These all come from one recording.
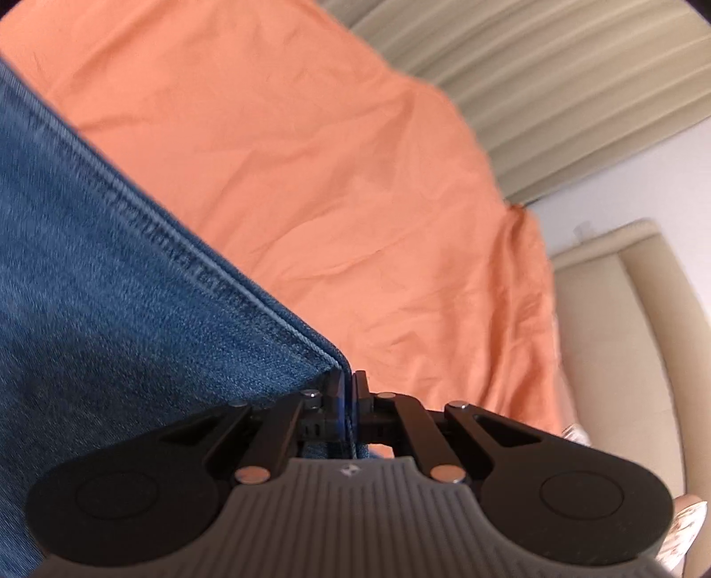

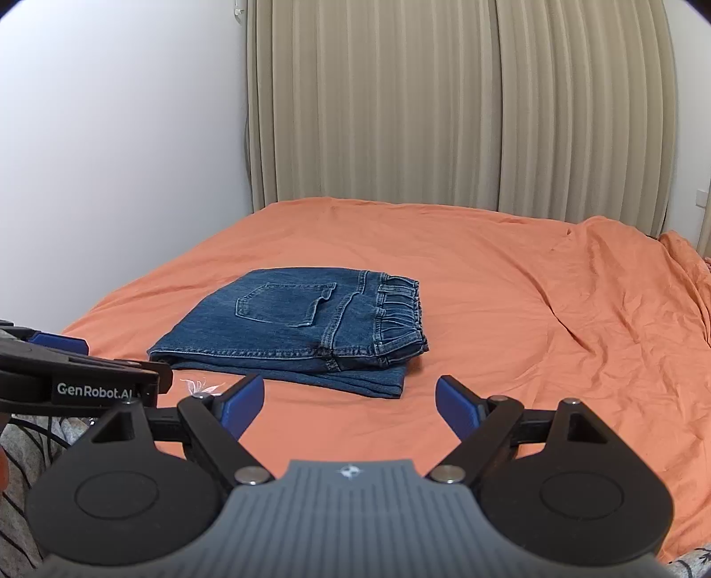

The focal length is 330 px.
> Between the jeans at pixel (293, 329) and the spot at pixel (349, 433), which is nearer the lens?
The spot at pixel (349, 433), I think.
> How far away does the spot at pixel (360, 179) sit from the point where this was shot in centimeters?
That's 155.8 centimetres.
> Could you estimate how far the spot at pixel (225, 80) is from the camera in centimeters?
About 127.8 centimetres from the camera.
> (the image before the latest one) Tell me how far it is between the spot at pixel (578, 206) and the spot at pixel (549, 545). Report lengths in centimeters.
164.8 centimetres
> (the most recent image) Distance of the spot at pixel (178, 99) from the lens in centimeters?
Roughly 103.8 centimetres from the viewpoint.
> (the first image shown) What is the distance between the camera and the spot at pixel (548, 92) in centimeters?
About 91.7 centimetres.
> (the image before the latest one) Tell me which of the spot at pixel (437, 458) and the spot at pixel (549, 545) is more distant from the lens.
I think the spot at pixel (437, 458).
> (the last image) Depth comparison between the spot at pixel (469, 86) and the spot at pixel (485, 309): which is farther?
I'd go with the spot at pixel (469, 86).
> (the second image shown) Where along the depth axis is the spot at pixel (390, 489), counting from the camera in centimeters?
5.3 centimetres, roughly.
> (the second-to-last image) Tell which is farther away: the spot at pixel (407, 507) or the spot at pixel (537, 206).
The spot at pixel (537, 206) is farther.
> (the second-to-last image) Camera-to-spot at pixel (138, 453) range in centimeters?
Somewhere near 5.6 centimetres.
